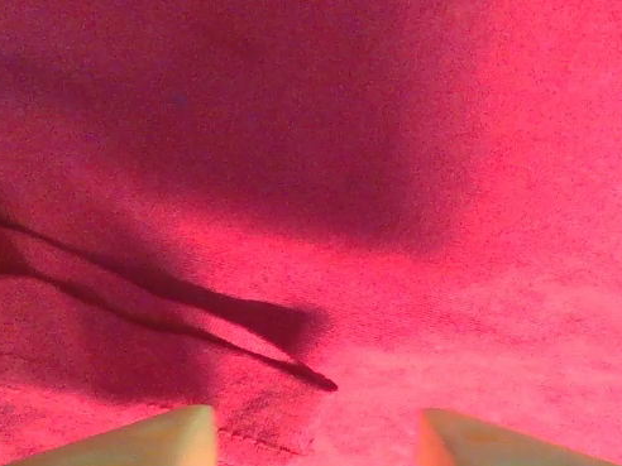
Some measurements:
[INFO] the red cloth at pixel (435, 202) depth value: 11 centimetres.
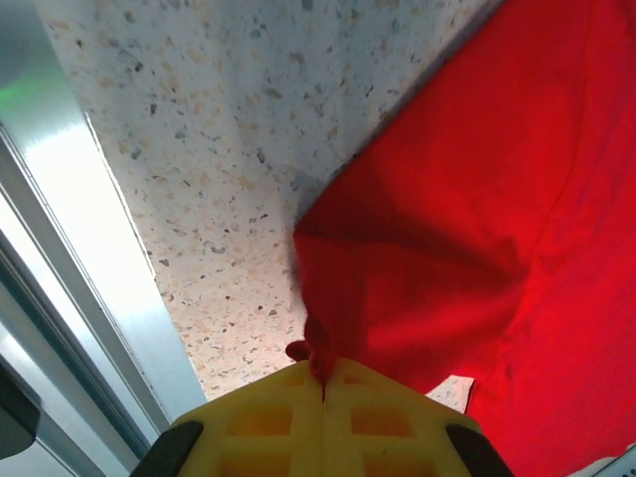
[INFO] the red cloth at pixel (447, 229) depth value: 15 centimetres.
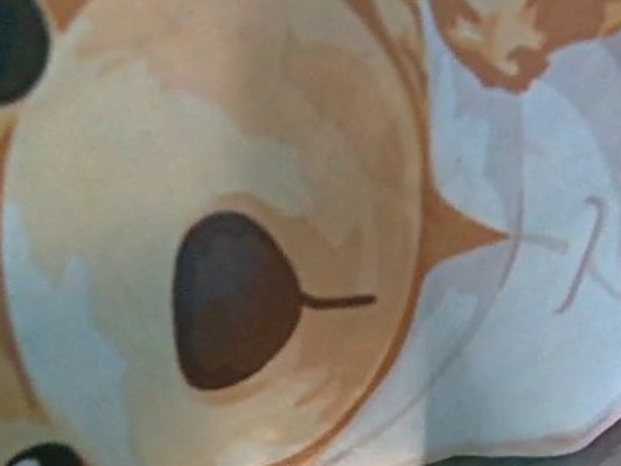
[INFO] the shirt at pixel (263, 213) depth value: 6 centimetres.
